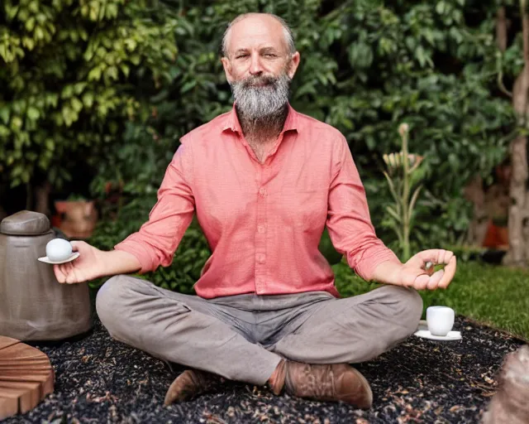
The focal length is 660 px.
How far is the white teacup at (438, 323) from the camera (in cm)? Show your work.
Edges: (440, 305), (440, 336)
Actual size ≈ 11.8 cm
Size in the image = 336 - 305 = 31 px
Distance = focal length · actual size / size in the image = 660 · 11.8 / 31 = 251.2 cm
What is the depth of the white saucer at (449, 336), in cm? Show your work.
Edges: (418, 325), (461, 339)
Actual size ≈ 17.4 cm
Size in the image = √((461 - 418)² + (339 - 325)²) = 45 px
Distance = focal length · actual size / size in the image = 660 · 17.4 / 45 = 255.2 cm
